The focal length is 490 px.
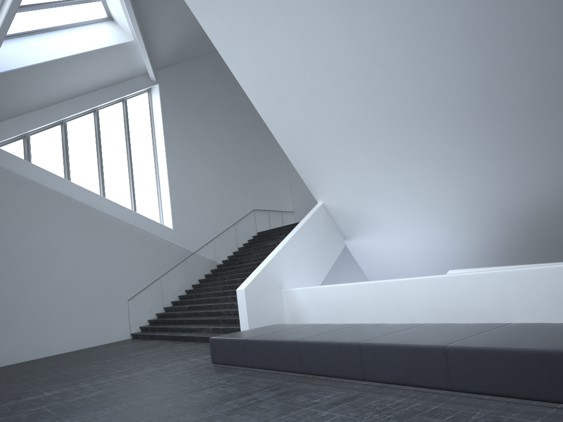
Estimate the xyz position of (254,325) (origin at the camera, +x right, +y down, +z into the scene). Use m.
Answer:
(-0.62, 2.67, 11.35)

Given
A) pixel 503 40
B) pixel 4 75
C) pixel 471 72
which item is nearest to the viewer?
pixel 503 40

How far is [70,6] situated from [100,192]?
599cm

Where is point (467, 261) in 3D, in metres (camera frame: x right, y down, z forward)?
(5.53, 1.50, 14.54)

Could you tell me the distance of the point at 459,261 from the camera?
48.6ft

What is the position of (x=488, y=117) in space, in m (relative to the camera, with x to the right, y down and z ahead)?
(3.99, -1.81, 9.40)

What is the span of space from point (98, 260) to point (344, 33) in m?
10.8

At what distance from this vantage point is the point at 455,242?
13969mm

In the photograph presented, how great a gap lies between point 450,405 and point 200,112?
18.2m

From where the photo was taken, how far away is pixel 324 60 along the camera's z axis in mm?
10569

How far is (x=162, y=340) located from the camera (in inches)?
561

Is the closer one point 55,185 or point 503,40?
point 503,40

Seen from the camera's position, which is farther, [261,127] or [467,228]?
[261,127]

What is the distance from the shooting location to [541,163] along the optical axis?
965cm

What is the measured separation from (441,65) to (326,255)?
8.36m

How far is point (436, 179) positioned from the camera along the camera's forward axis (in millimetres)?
11978

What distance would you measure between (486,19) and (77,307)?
13347mm

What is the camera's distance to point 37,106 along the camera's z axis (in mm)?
14880

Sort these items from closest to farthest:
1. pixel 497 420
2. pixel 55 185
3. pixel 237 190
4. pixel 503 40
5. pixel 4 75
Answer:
pixel 497 420 < pixel 503 40 < pixel 4 75 < pixel 55 185 < pixel 237 190

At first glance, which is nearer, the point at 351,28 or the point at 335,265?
the point at 351,28

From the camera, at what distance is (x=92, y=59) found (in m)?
15.2

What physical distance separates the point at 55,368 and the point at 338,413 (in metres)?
8.62

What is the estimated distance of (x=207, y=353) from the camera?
1058 centimetres
